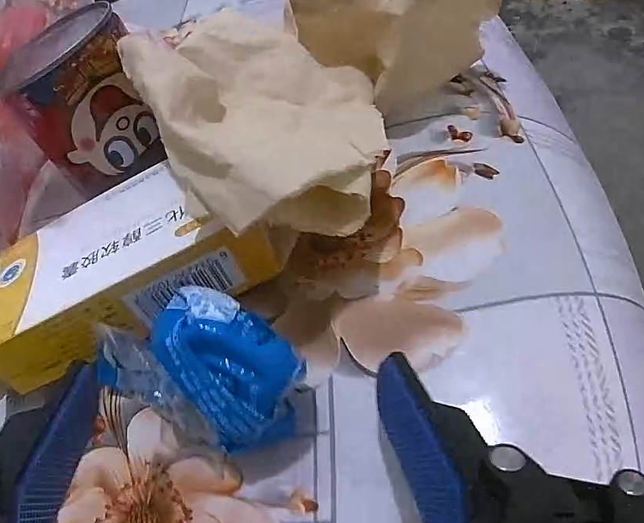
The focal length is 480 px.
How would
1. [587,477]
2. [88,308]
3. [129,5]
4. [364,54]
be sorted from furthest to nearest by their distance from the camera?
[129,5] → [364,54] → [88,308] → [587,477]

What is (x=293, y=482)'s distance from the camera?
0.135 m

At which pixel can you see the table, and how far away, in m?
(511,393), 0.135 m

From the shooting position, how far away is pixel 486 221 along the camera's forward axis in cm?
17.2

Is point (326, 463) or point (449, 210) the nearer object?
point (326, 463)

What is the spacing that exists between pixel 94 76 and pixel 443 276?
0.151 m

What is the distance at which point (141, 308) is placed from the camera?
0.485 ft

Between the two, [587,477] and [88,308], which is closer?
[587,477]

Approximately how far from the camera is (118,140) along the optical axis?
0.182 metres

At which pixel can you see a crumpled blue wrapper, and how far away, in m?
[232, 370], 0.113 m

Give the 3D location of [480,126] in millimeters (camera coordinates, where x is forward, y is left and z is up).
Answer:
(202, -74, 59)

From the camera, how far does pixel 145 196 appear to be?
0.173 meters

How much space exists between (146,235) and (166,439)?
2.82 inches

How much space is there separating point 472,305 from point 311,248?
0.215 feet

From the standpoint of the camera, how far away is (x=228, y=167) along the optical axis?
0.405 feet

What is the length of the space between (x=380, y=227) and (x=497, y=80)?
0.382 ft

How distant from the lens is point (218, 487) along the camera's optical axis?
5.43 inches

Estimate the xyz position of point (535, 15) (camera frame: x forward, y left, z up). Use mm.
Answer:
(1060, -601, 633)

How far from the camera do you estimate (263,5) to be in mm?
335
